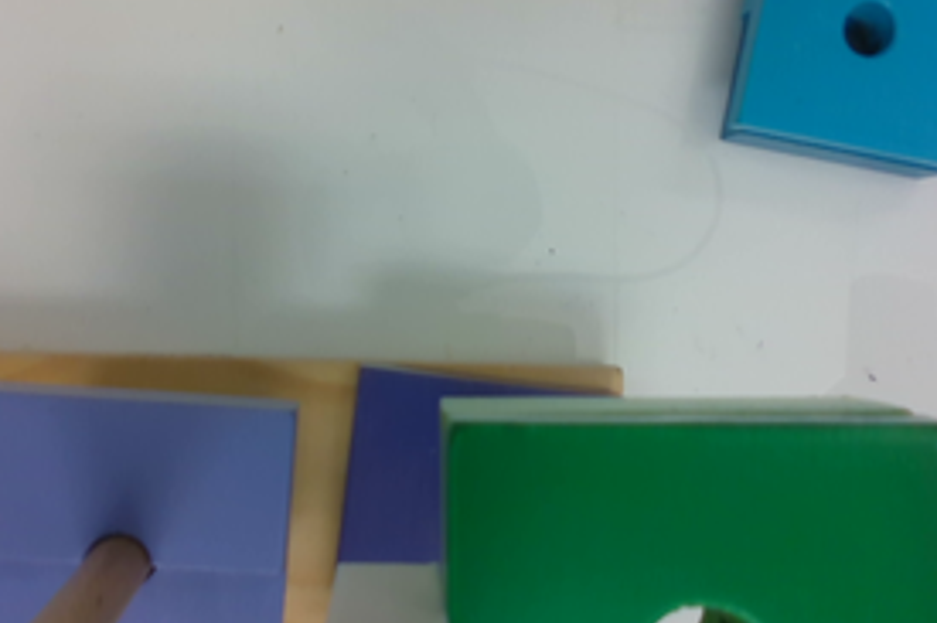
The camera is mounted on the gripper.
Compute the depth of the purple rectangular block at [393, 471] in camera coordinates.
299 mm
